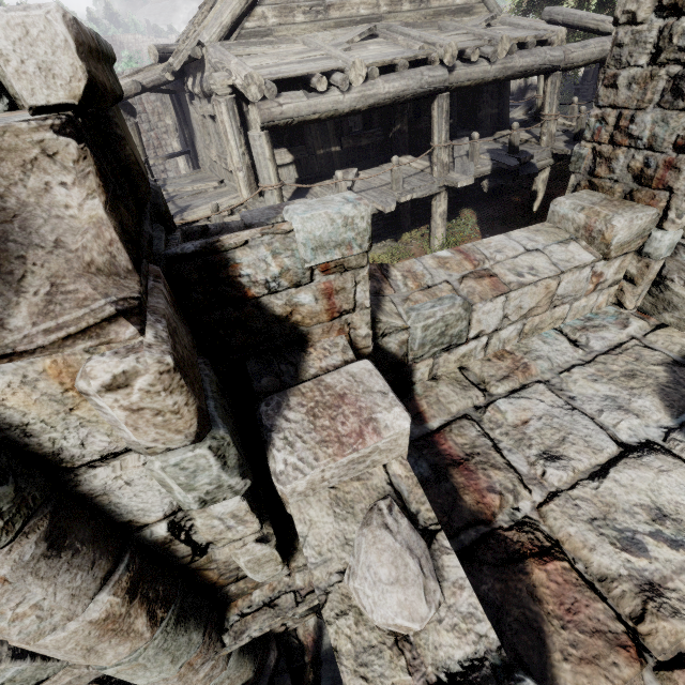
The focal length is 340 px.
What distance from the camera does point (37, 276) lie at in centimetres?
101

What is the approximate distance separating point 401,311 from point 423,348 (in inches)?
16.0

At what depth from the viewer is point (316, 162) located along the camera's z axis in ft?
31.1

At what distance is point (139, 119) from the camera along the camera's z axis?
2111 centimetres

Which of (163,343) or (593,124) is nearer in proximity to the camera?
(163,343)

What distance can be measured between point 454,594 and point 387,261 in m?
9.17

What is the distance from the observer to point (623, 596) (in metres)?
2.15

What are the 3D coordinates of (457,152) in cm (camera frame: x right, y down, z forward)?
(339, -559, 1009)

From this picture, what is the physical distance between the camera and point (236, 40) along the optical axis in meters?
7.76

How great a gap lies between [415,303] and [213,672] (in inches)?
123

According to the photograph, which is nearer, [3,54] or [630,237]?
[3,54]

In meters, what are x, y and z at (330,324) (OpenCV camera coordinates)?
(-0.09, -0.12, 2.37)

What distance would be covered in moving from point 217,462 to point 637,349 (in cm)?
437

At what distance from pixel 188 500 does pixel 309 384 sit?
34.5 inches

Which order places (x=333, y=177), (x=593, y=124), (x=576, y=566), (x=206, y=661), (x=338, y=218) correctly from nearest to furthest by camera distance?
(x=338, y=218)
(x=206, y=661)
(x=576, y=566)
(x=593, y=124)
(x=333, y=177)

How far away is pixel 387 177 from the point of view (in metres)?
9.41

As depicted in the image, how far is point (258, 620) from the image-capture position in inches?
89.2

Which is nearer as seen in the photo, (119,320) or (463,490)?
(119,320)

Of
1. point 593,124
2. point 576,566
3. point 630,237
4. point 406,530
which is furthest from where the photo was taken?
point 593,124

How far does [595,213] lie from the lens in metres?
3.62

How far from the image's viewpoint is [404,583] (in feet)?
4.96

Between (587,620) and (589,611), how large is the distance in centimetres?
5

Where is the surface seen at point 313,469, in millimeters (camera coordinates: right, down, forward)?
(-147, 633, 1710)
